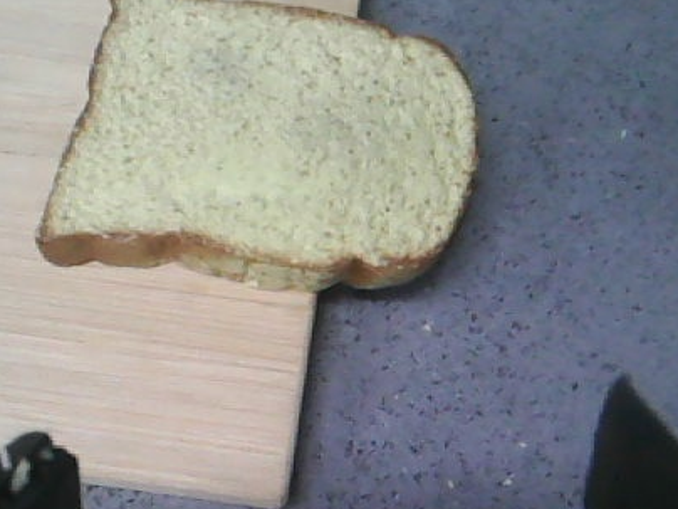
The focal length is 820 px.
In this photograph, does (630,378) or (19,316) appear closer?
(19,316)

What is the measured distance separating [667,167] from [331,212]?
0.147 metres

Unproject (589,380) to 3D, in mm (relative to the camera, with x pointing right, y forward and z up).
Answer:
(87, 292, -44)

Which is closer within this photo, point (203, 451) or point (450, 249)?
point (203, 451)

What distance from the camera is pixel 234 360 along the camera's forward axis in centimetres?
26.9

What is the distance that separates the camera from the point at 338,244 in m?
0.272

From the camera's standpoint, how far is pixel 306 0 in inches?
13.53

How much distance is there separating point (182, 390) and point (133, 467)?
0.091 feet

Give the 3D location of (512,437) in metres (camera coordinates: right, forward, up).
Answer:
(0.058, 0.280, -0.062)

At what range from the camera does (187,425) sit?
25.8cm

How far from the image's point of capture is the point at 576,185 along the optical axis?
0.329m

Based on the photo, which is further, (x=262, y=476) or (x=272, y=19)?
(x=272, y=19)

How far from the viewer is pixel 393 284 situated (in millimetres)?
285

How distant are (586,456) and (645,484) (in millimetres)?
193

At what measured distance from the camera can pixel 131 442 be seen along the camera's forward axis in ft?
0.836

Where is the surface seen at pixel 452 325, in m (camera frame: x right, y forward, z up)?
(0.041, 0.298, -0.025)

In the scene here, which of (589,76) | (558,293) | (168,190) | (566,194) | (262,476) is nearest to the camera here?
(262,476)

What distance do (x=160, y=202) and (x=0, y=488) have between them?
18.7 centimetres

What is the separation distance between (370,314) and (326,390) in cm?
3.3

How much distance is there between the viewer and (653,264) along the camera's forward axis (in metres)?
0.315

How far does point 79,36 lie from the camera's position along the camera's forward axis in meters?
0.328

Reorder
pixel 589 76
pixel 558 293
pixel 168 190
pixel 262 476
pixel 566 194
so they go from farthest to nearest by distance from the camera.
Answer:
pixel 589 76 → pixel 566 194 → pixel 558 293 → pixel 168 190 → pixel 262 476

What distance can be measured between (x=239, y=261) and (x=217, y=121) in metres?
0.055
